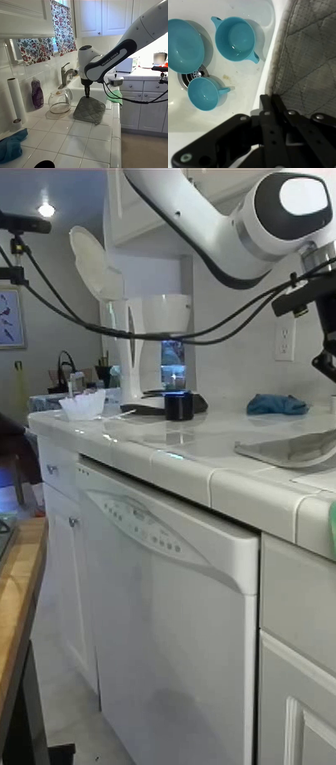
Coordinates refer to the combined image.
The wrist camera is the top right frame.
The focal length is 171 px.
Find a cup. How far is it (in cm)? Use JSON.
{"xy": [202, 93], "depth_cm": 50.7}
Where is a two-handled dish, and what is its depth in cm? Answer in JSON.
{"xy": [235, 38], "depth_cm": 42.5}
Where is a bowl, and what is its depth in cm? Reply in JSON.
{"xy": [180, 45], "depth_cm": 48.0}
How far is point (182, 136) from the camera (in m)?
0.480
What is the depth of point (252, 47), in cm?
41.0
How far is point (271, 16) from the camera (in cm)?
38.6
